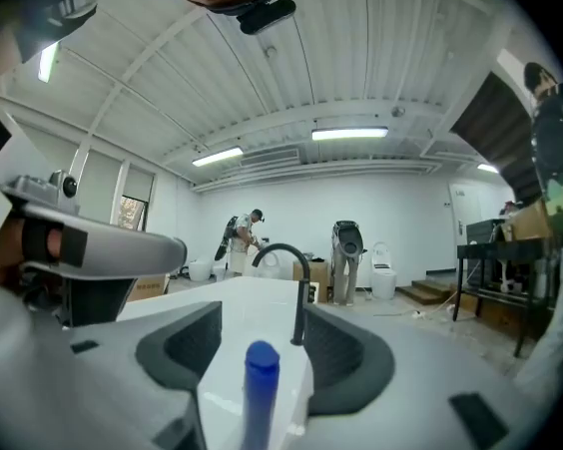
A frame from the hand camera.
Operator: Depth of the spot at <274, 309> from the viewer? Roughly is fine.
Robot: 0.9 metres
Operator: Depth of the spot at <166, 159> from the viewer? Roughly is fine.
Robot: 2.6 metres
Operator: Depth of the spot at <187, 285> from the viewer? Roughly is fine.
Robot: 2.7 metres
Operator: Depth of the spot at <225, 209> from the viewer? Roughly is fine.
Robot: 3.9 metres
Operator: Depth of the spot at <207, 169> from the viewer? Roughly is fine.
Robot: 3.5 metres
Operator: Depth of the spot at <371, 153> from the viewer? Roughly is fine.
Robot: 2.9 metres
Operator: What's the distance from my viewpoint to the spot at <268, 274>? Roughly is fine.
Robot: 2.7 metres
